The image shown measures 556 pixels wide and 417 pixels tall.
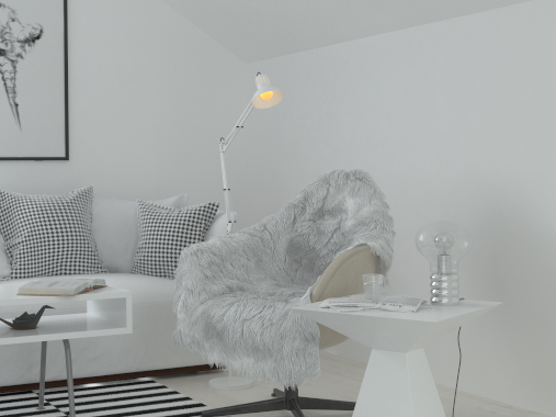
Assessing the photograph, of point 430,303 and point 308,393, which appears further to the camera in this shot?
point 308,393

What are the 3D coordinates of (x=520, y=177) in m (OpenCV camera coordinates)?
(0.97, -0.13, 4.00)

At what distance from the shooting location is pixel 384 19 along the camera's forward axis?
4.60m

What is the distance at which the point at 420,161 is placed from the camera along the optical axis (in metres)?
4.53

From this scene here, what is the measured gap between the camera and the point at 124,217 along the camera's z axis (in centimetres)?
500

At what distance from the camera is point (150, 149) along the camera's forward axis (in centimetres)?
561

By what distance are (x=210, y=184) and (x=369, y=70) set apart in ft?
4.57

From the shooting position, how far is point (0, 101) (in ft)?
16.8

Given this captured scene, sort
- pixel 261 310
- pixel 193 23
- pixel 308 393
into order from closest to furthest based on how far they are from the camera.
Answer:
1. pixel 261 310
2. pixel 308 393
3. pixel 193 23

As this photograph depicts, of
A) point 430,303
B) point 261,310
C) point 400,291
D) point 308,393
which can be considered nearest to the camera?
point 430,303

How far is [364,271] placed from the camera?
367cm

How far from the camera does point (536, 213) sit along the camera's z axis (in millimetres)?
3930

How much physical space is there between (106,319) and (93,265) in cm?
101

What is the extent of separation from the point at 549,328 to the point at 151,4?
2.96m

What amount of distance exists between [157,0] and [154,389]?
2.39 metres

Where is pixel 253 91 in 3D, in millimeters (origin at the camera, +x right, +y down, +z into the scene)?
(-146, -705, 5851)

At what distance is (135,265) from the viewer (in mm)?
4827

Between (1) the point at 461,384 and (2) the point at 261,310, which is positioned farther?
(1) the point at 461,384

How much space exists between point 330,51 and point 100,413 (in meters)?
2.29

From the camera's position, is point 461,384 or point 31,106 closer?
point 461,384

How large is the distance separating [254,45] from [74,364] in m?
2.23

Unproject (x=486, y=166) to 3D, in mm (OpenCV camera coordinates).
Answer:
(869, -179, 4160)

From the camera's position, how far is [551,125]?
3.85 metres
